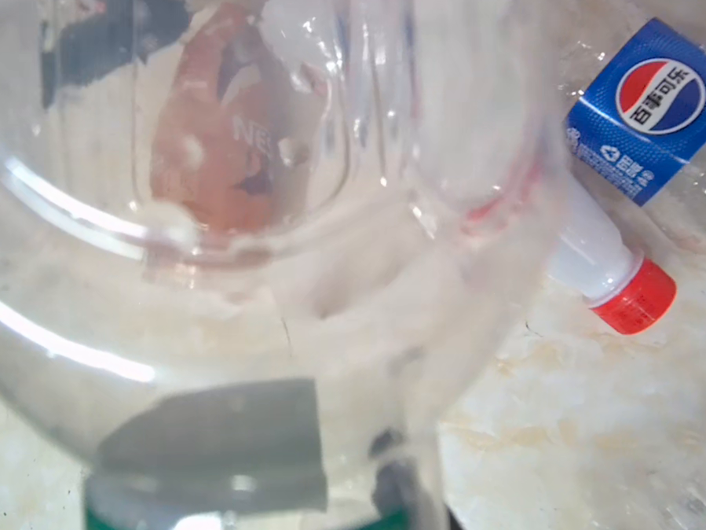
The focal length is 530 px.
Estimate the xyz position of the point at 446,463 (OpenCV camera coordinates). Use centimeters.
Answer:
(4.1, 8.4, 27.5)

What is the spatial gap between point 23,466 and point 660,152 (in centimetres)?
36.3

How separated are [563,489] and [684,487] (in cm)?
4.6

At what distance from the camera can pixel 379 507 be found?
0.070 metres

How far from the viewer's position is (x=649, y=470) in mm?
261

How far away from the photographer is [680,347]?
258 millimetres

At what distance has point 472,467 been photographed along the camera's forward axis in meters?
0.273

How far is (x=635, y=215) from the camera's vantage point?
0.260 meters

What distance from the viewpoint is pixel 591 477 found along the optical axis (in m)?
0.265

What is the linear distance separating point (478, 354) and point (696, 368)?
0.285ft

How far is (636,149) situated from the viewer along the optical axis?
0.212 m

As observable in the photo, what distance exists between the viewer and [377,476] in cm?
8.4

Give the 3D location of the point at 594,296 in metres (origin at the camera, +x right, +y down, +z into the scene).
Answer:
(0.097, 0.009, 0.240)

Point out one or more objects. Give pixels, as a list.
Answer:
- green-labelled clear bottle (195, 135)

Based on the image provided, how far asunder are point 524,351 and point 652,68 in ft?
0.413
